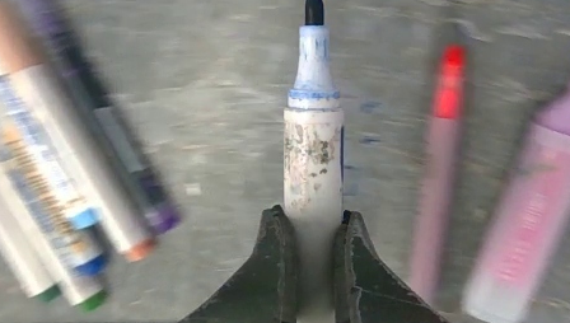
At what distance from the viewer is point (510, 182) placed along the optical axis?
0.203 meters

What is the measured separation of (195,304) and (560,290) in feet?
0.511

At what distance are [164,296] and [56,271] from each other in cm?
5.0

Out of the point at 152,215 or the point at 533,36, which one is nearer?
the point at 533,36

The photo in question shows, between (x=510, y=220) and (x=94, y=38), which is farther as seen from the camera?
(x=94, y=38)

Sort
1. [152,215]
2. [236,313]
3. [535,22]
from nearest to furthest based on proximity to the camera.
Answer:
[236,313] < [535,22] < [152,215]

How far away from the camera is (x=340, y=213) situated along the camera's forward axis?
134 mm

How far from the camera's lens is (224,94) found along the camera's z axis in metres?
0.224

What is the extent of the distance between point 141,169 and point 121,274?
0.174 ft

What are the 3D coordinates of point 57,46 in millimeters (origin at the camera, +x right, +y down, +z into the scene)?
(-94, -48, 236)

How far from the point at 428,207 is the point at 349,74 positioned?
0.200 feet

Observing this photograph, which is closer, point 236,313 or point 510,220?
point 236,313

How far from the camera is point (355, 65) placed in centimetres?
20.8

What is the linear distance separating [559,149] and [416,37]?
6.4cm

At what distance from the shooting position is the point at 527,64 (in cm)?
19.2

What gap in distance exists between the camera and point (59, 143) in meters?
0.235

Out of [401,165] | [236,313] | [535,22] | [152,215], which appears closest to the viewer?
[236,313]

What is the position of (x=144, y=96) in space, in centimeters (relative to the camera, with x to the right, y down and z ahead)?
(-5.8, -2.7, 23.3)

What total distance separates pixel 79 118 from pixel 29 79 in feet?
0.080

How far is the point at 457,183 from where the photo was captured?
209 mm

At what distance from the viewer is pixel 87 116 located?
23.9cm

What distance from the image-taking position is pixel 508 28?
191mm

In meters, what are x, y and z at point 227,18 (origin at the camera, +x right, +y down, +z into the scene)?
(-0.022, -0.056, 0.216)
